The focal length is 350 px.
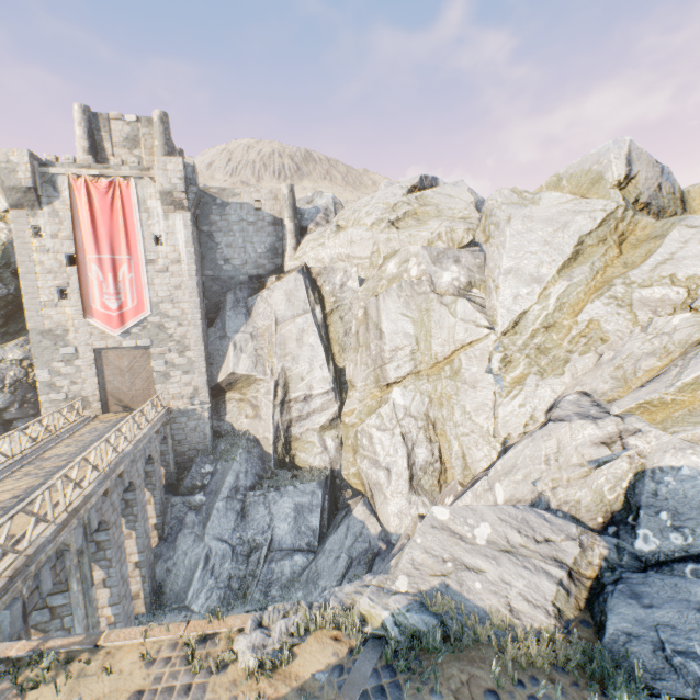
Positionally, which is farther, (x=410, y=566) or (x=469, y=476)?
(x=469, y=476)

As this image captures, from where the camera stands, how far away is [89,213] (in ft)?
64.1

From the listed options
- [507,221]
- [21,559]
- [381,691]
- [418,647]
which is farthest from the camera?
[507,221]

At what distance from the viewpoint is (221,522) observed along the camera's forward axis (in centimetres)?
1844

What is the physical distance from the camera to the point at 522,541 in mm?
7327

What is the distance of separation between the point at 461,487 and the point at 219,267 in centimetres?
2065

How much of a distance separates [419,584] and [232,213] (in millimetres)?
24624

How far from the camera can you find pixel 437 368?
16.6m

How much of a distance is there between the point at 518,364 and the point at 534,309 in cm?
242

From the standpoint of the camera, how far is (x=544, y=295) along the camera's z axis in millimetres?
14481

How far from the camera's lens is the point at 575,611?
6237mm

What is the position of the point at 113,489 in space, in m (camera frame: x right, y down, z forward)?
(-9.09, 5.38, 13.51)

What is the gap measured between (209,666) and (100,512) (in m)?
9.34

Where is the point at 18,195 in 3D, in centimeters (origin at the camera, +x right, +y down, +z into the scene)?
(-1766, -821, 1869)

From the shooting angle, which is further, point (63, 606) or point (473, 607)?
point (63, 606)

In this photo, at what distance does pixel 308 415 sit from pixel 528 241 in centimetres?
1465

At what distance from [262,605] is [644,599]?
50.4 feet

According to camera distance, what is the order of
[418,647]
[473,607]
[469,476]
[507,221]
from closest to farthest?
[418,647] < [473,607] < [469,476] < [507,221]

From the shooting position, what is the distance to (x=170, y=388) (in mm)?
21833

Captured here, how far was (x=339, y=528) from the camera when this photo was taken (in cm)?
1706

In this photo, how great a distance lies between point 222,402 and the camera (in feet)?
76.8

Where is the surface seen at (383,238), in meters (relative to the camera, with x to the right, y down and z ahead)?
(2.14, -7.08, 22.31)

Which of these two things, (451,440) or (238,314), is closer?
(451,440)
